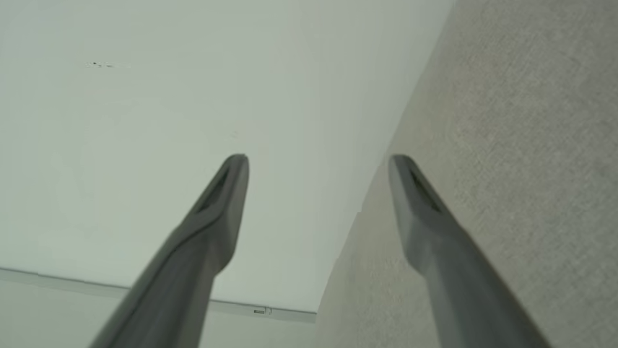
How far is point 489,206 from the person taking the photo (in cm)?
23.5

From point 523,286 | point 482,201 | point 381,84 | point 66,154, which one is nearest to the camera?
point 523,286

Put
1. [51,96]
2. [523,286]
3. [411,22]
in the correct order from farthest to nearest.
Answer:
[51,96] > [411,22] > [523,286]

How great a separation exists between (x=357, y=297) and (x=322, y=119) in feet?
1.128

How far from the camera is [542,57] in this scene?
206 millimetres

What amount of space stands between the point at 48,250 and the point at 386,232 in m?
1.048

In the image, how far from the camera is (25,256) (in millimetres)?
1054

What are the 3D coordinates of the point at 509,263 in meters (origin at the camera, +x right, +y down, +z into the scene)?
(0.118, 0.052, 0.209)

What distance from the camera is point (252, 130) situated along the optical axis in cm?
71.3

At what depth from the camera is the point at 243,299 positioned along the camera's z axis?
113.4 cm

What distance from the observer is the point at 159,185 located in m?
0.832

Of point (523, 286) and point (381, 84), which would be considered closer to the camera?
point (523, 286)

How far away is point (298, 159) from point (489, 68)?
0.524m

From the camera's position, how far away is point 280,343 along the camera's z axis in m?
1.096

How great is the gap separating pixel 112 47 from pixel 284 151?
0.374 meters

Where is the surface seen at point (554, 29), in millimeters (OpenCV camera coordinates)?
(147, -86, 199)

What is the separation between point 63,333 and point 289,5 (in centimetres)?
103.1

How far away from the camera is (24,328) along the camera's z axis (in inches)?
37.53

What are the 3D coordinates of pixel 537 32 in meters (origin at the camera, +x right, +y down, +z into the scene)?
(0.146, -0.090, 0.214)

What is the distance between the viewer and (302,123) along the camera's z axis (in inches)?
27.41

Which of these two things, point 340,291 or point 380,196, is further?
point 340,291

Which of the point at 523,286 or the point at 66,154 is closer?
the point at 523,286

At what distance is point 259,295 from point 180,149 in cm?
56.6
